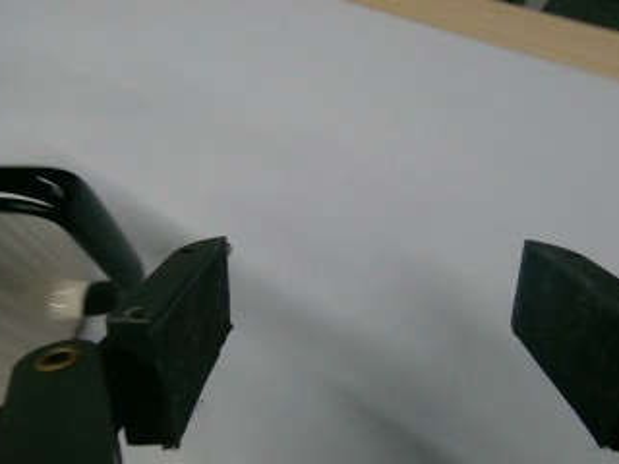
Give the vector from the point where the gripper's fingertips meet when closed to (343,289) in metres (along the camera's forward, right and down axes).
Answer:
(0.059, -0.001, 0.017)

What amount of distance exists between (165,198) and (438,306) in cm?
13.4

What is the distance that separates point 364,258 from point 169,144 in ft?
0.40

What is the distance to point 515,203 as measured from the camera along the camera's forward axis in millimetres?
188

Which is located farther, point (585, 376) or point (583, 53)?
point (583, 53)

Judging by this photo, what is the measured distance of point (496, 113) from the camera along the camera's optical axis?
0.724 ft

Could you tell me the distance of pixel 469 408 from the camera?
14.2 centimetres

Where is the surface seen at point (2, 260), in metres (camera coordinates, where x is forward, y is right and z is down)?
(0.124, -0.088, 0.008)

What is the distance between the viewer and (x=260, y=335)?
16.3cm

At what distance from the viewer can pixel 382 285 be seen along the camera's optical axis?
0.17 metres

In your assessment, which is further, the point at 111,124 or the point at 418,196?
the point at 111,124

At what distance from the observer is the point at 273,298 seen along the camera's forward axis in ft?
0.56

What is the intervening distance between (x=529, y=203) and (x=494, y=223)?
0.83 inches

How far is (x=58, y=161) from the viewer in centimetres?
22.2

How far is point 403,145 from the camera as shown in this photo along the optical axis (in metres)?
0.21

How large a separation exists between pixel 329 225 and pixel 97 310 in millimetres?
96

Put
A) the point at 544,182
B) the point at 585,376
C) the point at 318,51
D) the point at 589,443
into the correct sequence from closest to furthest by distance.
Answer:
the point at 585,376 → the point at 589,443 → the point at 544,182 → the point at 318,51

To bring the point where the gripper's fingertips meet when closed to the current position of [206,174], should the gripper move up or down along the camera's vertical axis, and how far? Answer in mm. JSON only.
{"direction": "up", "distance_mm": 35}

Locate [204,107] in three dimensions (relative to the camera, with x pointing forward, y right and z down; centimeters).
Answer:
(23.7, -5.8, -7.0)

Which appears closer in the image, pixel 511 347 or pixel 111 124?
pixel 511 347

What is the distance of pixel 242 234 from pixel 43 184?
0.10 m

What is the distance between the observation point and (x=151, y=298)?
0.07 metres

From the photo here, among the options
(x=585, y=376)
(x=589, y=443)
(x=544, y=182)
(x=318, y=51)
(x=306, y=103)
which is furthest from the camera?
(x=318, y=51)

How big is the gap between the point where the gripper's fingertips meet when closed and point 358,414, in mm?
66

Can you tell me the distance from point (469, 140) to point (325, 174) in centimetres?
7.6

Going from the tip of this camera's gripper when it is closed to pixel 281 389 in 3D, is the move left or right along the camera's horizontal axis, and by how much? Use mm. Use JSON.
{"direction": "left", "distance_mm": 24}

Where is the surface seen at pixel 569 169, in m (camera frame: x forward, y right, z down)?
(0.196, 0.126, -0.030)
